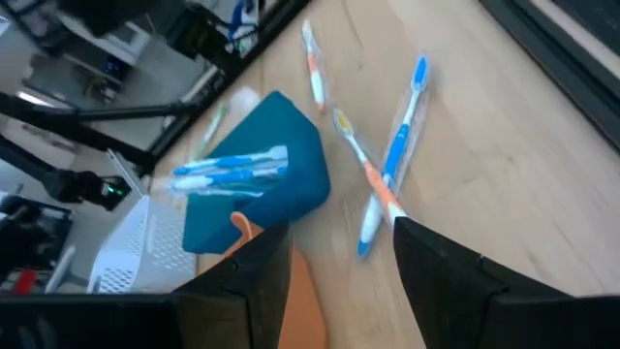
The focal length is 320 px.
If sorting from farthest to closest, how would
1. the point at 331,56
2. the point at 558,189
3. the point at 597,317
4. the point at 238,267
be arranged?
the point at 331,56
the point at 558,189
the point at 238,267
the point at 597,317

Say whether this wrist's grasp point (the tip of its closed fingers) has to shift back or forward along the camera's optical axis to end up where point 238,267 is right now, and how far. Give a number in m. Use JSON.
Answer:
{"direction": "back", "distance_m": 0.039}

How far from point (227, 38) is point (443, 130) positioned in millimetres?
483

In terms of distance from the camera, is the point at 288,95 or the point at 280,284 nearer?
the point at 280,284

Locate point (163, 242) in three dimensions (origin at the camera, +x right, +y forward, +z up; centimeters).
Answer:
(-20.1, 43.0, -9.0)

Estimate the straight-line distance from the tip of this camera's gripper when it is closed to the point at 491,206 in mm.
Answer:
151

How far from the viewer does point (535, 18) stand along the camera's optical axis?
0.733ft

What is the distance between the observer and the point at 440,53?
0.293 meters

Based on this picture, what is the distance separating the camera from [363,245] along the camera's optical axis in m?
0.261

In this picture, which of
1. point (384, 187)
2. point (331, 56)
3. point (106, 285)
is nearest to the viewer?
point (384, 187)

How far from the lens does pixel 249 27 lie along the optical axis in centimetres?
60.7

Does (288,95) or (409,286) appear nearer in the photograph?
(409,286)

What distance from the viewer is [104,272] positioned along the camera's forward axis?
1.727 feet

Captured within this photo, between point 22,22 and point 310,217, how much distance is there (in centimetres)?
28.9

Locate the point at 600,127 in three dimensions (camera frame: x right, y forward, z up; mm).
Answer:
(169, 183, 29)

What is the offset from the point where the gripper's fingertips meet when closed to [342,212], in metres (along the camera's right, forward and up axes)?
(0.020, 0.194, -0.016)

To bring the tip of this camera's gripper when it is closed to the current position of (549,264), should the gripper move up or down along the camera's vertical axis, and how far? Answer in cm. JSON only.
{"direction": "down", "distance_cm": 3.1}

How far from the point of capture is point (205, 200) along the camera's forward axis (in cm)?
39.5

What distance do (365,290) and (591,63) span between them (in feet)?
0.697

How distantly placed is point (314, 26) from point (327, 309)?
41.3 centimetres

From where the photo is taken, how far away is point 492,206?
211 mm

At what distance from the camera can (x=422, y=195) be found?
250 millimetres

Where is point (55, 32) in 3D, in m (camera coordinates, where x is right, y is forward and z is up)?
(-0.211, 0.259, 0.120)

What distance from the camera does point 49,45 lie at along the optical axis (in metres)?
0.258

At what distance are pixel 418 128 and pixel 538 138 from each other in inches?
3.63

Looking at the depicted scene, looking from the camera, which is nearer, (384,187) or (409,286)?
(409,286)

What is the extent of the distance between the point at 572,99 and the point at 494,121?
1.79 inches
